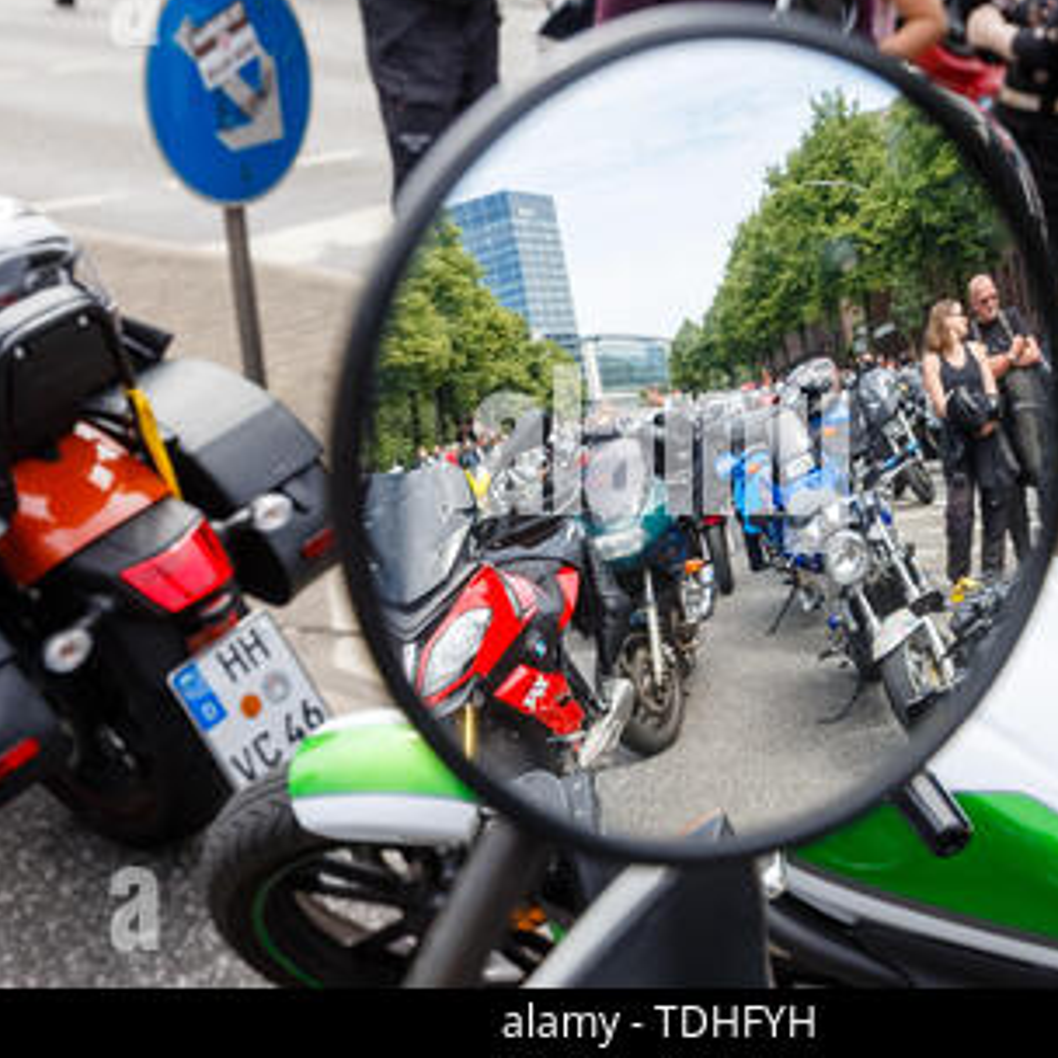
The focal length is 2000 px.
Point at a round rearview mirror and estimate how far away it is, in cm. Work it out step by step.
Position in the image: (704, 433)
Endpoints: (607, 850), (795, 22)
Size in pixels = √((795 − 607)² + (850 − 22)²) = 849 px
Physical size ≈ 12.0 cm
Distance = focal length × physical size / size in pixels = 2000 × 12.0 / 849 = 28.3 cm
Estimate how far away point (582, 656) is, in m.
0.284
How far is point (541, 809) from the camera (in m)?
0.281
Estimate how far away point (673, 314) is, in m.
0.276
